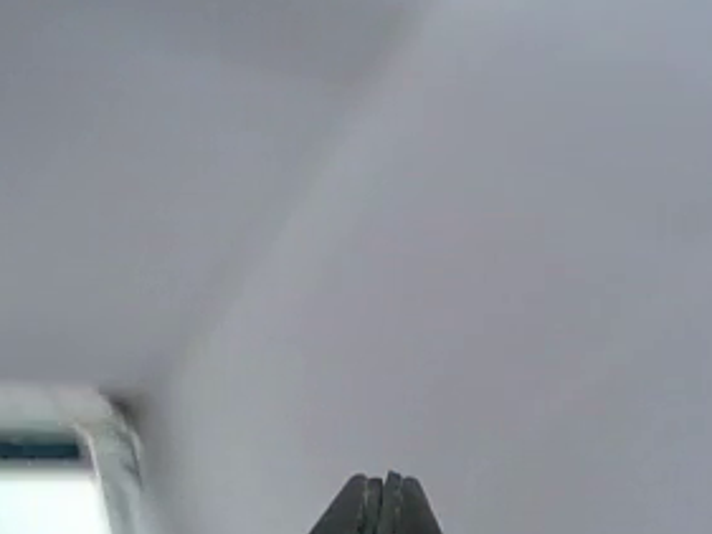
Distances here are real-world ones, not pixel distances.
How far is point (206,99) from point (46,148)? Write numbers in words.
nine centimetres
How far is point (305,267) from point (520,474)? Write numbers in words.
twenty-three centimetres
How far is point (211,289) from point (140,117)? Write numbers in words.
seventeen centimetres
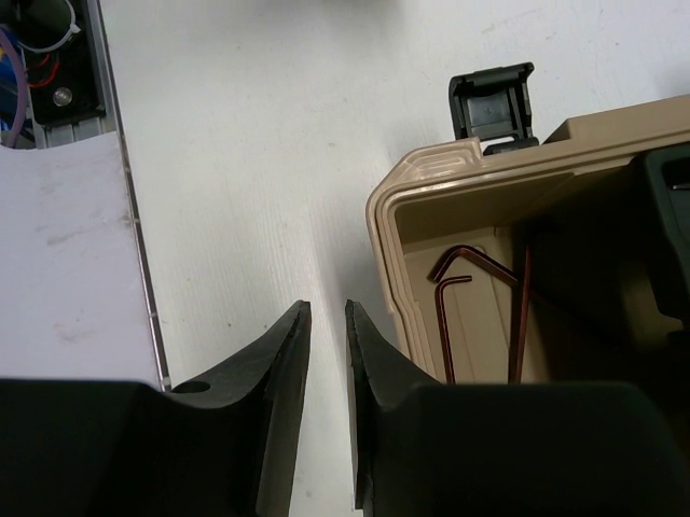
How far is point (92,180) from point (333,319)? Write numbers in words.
twenty-eight centimetres
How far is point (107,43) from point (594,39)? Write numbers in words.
fifty centimetres
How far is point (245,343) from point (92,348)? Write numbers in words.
fifteen centimetres
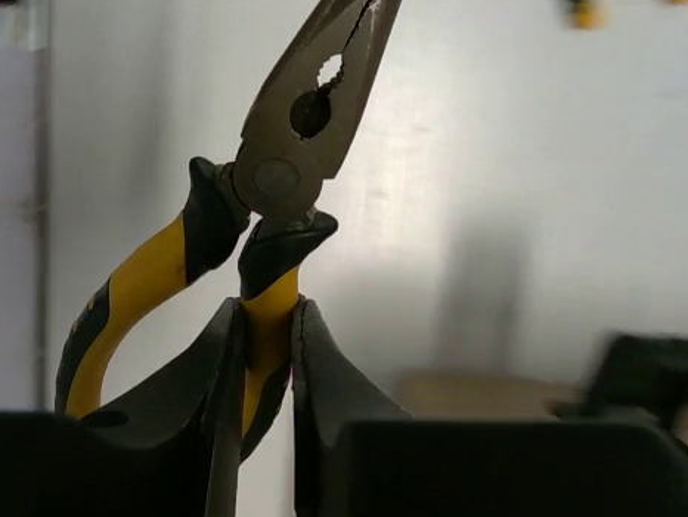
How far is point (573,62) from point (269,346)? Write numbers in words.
thirty-one centimetres
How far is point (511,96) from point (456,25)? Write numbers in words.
five centimetres
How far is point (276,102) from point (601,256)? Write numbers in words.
thirty-three centimetres
